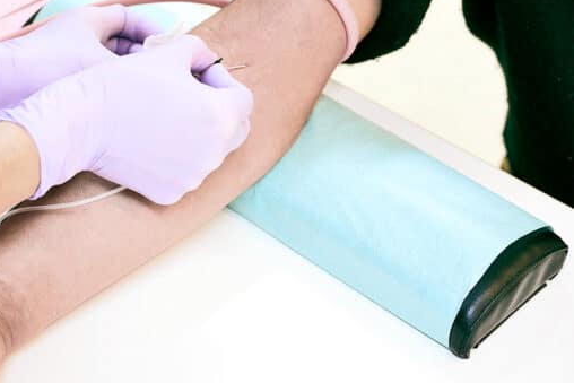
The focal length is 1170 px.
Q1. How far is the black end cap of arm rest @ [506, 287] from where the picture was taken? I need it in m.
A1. Roughly 0.727 meters from the viewpoint.

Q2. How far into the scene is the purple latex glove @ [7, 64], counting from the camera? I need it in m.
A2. About 0.822 meters.

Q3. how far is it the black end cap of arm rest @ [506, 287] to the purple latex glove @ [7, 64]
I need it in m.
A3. Looks like 0.364 meters.

